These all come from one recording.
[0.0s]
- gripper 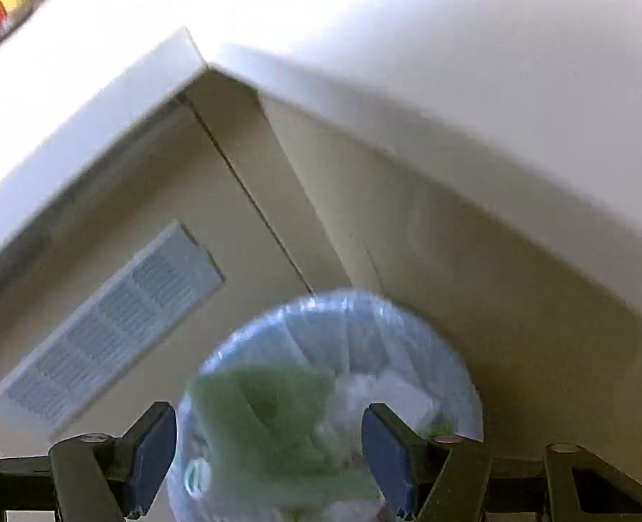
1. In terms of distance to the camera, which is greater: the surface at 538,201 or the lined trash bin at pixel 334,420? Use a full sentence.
Between the surface at 538,201 and the lined trash bin at pixel 334,420, the greater distance from the camera belongs to the lined trash bin at pixel 334,420.
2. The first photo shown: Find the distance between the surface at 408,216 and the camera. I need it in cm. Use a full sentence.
Looking through the camera, the surface at 408,216 is about 32 cm away.
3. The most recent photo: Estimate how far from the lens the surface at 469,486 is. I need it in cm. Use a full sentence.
The camera is separated from the surface at 469,486 by 8 cm.
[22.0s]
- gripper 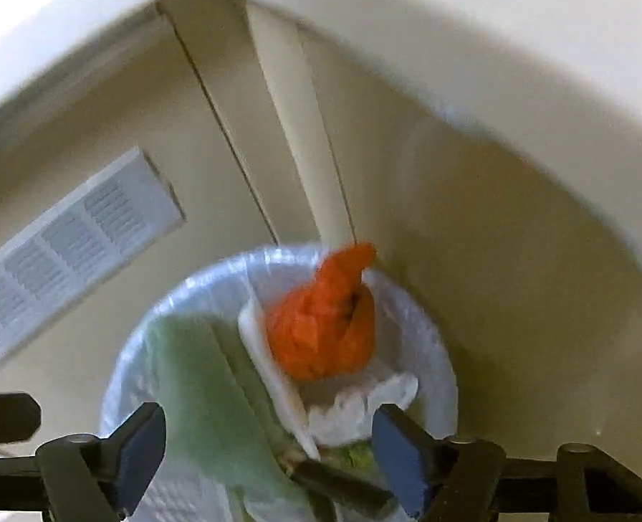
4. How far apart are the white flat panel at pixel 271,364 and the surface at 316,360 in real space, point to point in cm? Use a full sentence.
Going straight from the white flat panel at pixel 271,364 to the surface at 316,360 covers 4 cm.
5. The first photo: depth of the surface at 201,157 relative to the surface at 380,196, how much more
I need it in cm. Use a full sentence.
From the camera, the surface at 201,157 is more distant than the surface at 380,196 by 5 cm.
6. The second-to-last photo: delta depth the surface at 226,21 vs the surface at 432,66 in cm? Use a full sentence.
From the camera, the surface at 226,21 is more distant than the surface at 432,66 by 8 cm.
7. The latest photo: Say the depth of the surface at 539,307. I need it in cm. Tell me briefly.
The surface at 539,307 sits 24 cm from the camera.
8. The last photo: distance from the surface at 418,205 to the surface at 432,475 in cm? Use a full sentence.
Measured in 3D, the distance from the surface at 418,205 to the surface at 432,475 is 22 cm.
